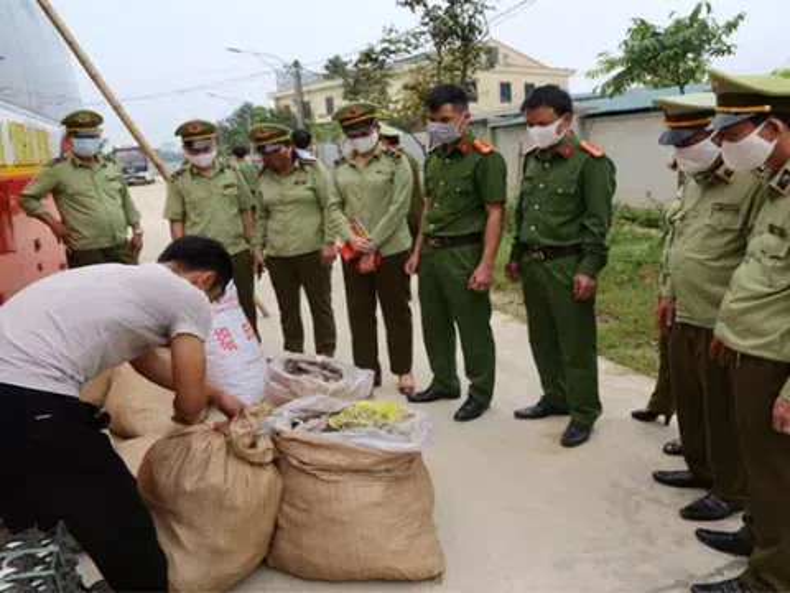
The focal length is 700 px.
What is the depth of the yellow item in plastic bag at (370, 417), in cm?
243.9
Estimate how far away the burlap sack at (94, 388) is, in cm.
334.6
